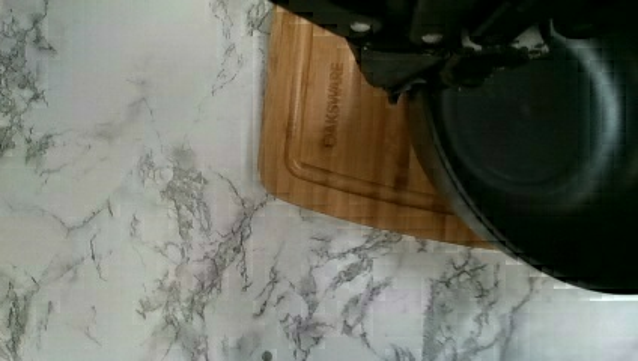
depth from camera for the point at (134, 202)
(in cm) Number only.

28.8

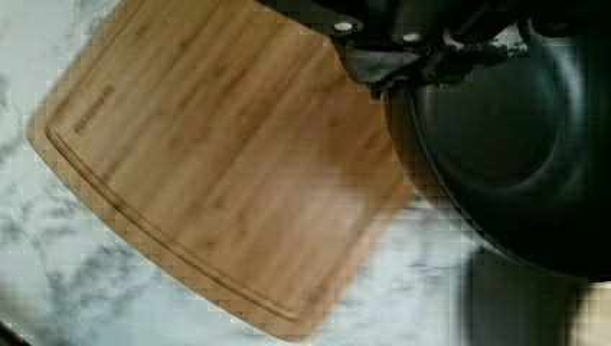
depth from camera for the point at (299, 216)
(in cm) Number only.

37.5

